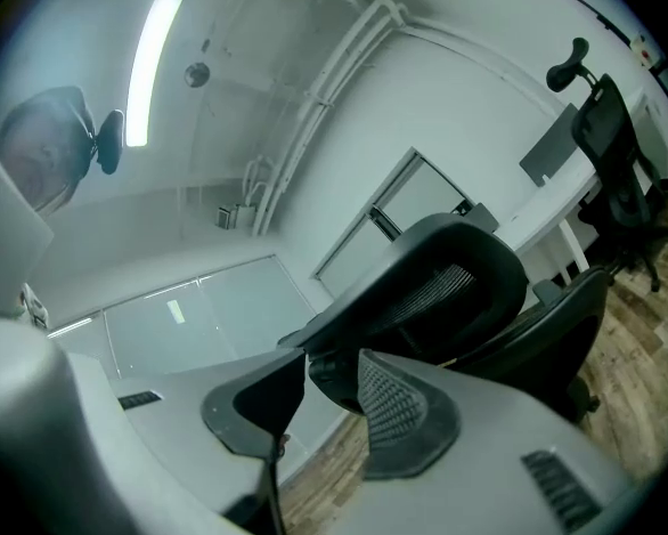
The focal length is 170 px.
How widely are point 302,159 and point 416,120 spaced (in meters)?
1.46

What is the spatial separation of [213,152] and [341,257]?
2.24 meters

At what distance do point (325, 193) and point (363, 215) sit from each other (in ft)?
1.75

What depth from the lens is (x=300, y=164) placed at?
82.56 inches

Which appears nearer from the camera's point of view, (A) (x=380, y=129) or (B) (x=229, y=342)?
(A) (x=380, y=129)

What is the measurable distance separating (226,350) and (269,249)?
1537mm

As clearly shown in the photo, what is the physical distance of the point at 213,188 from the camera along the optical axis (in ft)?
8.18

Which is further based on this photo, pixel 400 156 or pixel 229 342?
pixel 229 342

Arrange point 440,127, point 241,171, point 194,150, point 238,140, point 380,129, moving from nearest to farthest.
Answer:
1. point 440,127
2. point 380,129
3. point 194,150
4. point 238,140
5. point 241,171

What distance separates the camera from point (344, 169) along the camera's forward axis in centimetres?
172.8

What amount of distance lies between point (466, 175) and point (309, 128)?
159.2cm

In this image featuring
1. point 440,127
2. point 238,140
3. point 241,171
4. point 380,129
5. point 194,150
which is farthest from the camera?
point 241,171

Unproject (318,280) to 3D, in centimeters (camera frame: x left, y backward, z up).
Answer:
(23.9, -265.9, -19.5)

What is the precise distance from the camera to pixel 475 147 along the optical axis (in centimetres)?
94.5

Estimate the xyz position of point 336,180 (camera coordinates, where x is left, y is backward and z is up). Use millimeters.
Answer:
(-32, -1833, 981)

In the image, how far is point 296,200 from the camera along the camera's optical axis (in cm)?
231.8

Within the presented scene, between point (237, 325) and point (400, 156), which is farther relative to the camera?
point (237, 325)

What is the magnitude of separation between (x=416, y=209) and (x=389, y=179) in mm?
398

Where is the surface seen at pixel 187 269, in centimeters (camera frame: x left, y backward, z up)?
(176.6, -172.2, -2.9)

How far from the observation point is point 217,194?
97.90 inches

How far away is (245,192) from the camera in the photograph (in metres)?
2.16

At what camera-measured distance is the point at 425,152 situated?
1198 mm

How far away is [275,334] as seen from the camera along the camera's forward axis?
187.6cm
